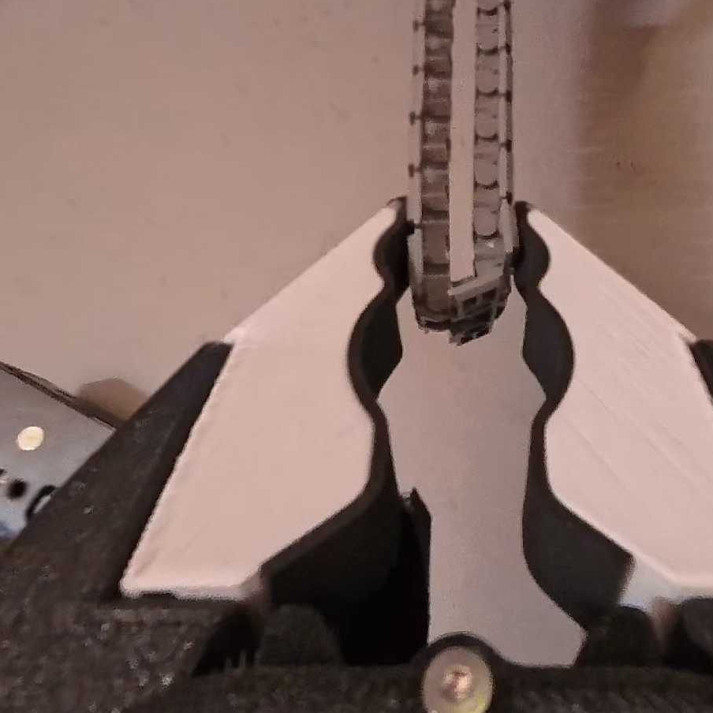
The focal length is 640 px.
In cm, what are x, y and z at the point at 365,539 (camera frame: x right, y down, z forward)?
(0.2, 1.9, 7.5)

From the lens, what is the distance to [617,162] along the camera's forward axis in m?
0.21

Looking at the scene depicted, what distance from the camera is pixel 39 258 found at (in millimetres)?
294

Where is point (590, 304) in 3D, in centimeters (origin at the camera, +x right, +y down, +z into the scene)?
(3.8, -0.9, 9.7)

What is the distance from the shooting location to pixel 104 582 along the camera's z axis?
0.07 meters

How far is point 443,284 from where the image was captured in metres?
0.12

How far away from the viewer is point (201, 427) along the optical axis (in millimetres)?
86

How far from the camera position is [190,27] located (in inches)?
12.27

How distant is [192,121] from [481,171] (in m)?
0.20

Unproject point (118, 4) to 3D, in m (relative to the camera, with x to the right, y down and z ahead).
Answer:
(-0.119, -0.186, 0.334)

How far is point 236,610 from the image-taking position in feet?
0.22

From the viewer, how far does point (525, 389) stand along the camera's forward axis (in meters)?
0.20

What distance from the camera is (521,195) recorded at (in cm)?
22.4
